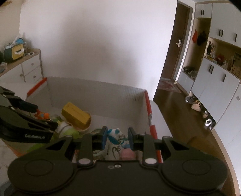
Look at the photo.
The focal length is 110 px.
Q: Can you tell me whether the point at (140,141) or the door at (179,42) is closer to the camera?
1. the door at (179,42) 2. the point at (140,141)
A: 2
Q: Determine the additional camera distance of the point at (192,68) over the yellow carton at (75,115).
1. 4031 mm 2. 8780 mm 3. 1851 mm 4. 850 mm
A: 3
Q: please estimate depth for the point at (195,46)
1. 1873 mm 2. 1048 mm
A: 1
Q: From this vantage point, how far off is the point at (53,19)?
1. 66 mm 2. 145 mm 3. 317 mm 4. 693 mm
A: 4
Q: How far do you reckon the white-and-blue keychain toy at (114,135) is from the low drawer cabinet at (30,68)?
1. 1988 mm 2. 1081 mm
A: 2
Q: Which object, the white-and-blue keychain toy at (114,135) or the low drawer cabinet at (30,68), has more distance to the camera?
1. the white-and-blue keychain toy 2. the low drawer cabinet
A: 2
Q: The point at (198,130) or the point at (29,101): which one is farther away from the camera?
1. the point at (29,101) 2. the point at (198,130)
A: 2
